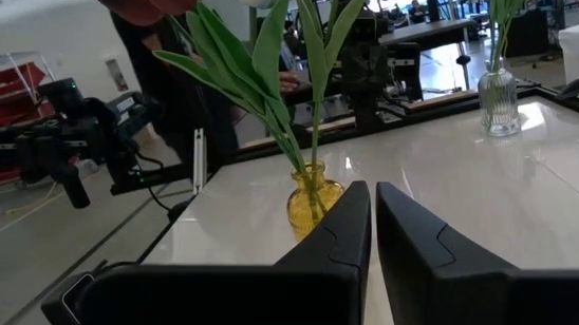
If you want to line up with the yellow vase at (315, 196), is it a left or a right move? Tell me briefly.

Left, that's it.

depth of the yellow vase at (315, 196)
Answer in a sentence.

That's 32.3cm.

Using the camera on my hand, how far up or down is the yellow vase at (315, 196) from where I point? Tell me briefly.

11.1cm down in the tool frame.

